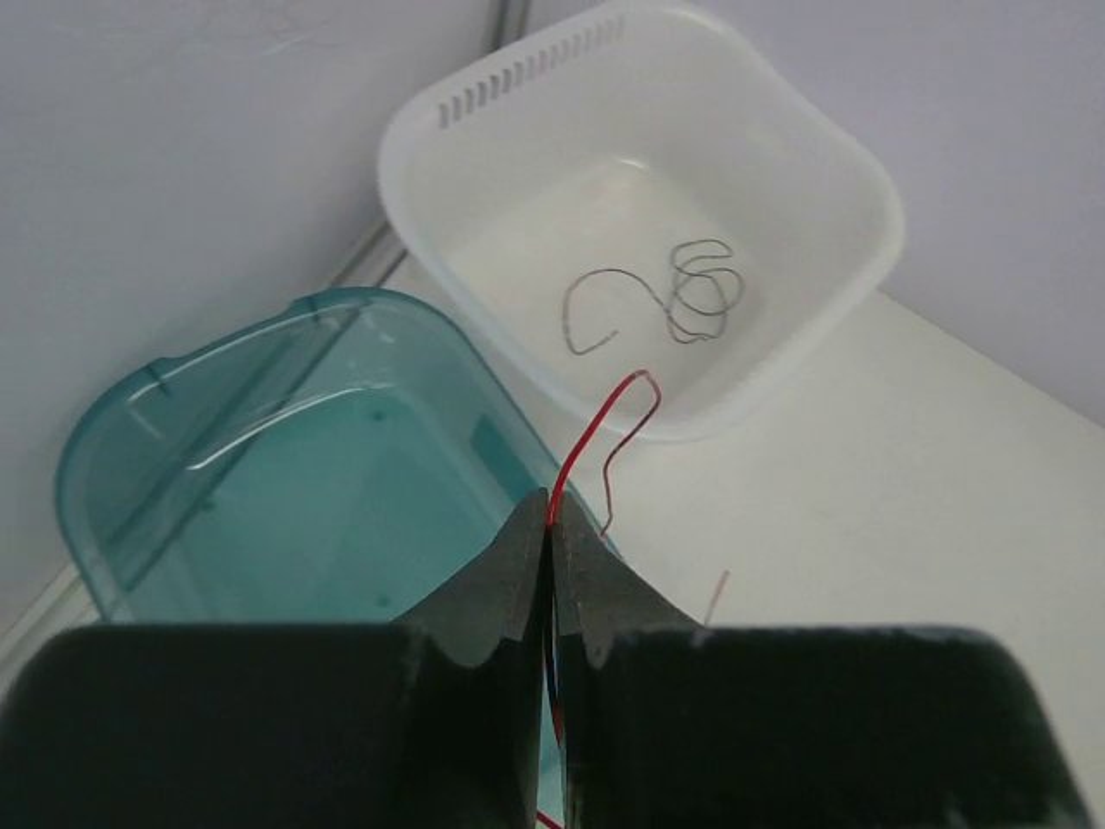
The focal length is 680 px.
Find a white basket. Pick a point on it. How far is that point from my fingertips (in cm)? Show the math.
Where the fingertips would meet: at (548, 503), depth: about 14.9 cm
White basket: at (631, 130), depth: about 60.7 cm
Forward = object depth - fingertip depth = 60.7 - 14.9 = 45.8 cm
Right of the fingertips: about 6.9 cm
Down from the fingertips: about -28.2 cm
Total distance = sqrt(forward^2 + right^2 + down^2) = sqrt(45.8^2 + 6.9^2 + (-28.2)^2) = 54.2 cm
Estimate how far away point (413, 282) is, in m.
0.524
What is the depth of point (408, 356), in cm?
48.3
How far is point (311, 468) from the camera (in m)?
0.476
